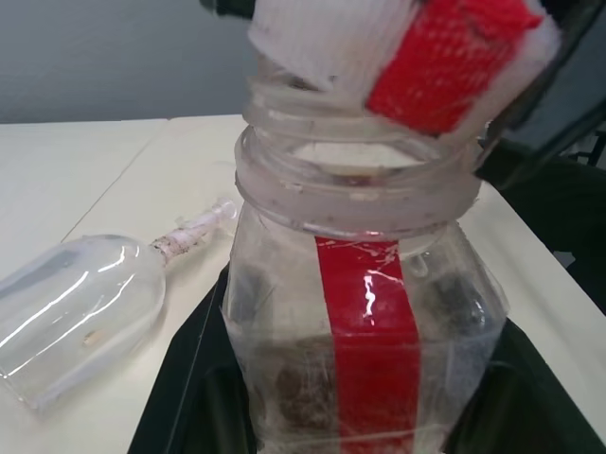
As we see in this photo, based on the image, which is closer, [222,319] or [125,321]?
[222,319]

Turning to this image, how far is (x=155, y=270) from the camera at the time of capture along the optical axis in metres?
0.231

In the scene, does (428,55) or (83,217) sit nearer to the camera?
(428,55)

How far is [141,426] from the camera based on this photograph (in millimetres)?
53

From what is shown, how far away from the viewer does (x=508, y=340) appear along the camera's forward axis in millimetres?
65

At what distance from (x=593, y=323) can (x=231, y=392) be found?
0.909 feet

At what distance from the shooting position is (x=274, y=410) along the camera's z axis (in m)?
0.061

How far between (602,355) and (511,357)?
0.761ft

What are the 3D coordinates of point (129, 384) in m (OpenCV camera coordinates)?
(-0.096, 0.088, 0.207)

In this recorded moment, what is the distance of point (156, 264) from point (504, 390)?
21.1 cm

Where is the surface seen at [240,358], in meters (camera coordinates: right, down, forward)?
(-0.010, 0.021, 0.060)

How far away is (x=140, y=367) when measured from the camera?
21.4 centimetres

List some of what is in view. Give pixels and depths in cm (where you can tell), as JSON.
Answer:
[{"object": "clear stemmed wine glass", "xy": [80, 307]}, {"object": "red label strip", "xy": [365, 351], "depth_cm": 5.4}]

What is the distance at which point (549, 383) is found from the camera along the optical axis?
59mm

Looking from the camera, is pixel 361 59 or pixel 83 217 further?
pixel 83 217

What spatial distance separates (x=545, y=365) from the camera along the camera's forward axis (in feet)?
0.205

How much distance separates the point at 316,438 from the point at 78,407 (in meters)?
0.194

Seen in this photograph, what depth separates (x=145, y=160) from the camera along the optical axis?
1.545 ft
